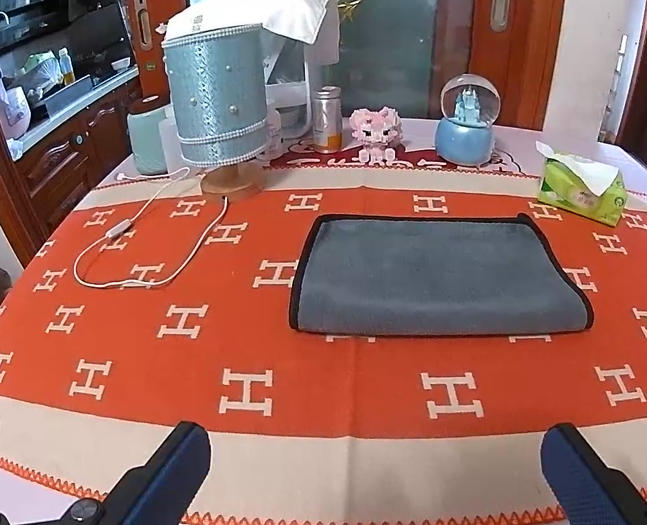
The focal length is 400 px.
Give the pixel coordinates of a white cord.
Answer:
(118,229)

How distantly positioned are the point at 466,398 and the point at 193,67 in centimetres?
47.5

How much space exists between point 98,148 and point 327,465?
1888 millimetres

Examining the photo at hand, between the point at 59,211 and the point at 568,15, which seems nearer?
the point at 568,15

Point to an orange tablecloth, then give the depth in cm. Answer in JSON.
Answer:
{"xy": [361, 393], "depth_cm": 31.1}

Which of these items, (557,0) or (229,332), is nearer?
(229,332)

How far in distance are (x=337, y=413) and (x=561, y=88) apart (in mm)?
842

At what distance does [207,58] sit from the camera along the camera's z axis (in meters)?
0.43

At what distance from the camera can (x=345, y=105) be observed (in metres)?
0.87

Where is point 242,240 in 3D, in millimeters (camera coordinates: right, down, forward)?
(-102, -29, 489)

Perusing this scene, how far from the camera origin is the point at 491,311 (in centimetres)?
34.2

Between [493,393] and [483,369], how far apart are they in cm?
2.5

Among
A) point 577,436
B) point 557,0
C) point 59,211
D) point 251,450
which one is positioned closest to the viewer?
point 577,436

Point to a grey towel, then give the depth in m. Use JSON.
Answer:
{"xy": [438, 277], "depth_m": 0.395}

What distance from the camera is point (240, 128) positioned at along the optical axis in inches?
19.24

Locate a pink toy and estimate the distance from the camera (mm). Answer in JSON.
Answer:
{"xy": [373, 132], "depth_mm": 614}

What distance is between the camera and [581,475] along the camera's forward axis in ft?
0.24

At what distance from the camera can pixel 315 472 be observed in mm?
260

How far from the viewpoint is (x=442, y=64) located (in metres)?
0.78

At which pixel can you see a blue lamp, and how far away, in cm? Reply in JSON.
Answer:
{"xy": [215, 105], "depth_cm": 46.2}

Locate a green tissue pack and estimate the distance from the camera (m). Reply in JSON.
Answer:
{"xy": [582, 190], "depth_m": 0.470}

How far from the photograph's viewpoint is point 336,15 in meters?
0.69

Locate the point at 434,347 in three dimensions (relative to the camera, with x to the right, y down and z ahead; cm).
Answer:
(9.9, 7.6, 34.0)
